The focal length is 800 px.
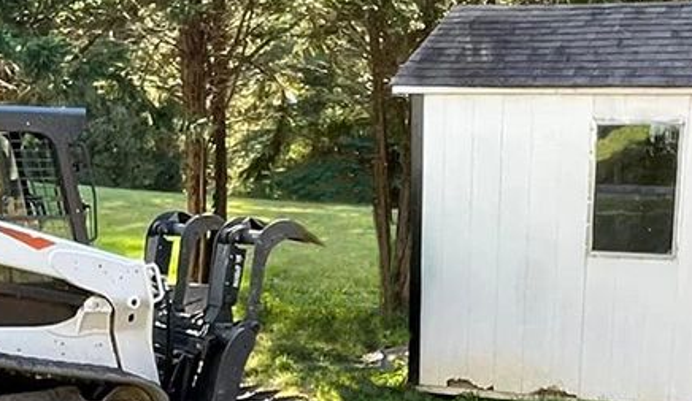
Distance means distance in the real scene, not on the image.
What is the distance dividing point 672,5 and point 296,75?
16.0 feet

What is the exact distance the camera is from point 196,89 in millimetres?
9081

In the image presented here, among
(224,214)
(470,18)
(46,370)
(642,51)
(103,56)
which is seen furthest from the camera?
(224,214)

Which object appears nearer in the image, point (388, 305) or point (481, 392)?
point (481, 392)

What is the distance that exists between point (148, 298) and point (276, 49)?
16.4 feet

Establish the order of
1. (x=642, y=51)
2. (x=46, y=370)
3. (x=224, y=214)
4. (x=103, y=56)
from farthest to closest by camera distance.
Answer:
1. (x=224, y=214)
2. (x=103, y=56)
3. (x=642, y=51)
4. (x=46, y=370)

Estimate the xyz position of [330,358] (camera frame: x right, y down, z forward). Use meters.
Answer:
(-0.12, 1.44, 7.37)

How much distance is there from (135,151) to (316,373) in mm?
7249

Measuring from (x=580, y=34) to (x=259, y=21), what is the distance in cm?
428

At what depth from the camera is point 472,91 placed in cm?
564

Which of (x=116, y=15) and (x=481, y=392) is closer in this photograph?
(x=481, y=392)

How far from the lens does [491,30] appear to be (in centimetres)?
615

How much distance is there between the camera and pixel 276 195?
23561 mm

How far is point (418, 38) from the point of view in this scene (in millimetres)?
8347

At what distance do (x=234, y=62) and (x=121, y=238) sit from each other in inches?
288

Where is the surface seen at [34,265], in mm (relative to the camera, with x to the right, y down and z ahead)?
(-1639, 347, 4565)

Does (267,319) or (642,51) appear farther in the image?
(267,319)

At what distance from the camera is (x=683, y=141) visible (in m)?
5.12

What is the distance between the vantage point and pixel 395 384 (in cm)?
635

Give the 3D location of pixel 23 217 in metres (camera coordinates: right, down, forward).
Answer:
(-1.80, 0.10, 4.84)

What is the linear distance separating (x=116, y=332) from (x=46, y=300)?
42 cm

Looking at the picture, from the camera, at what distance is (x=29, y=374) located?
4638mm

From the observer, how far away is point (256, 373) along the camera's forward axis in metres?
6.86
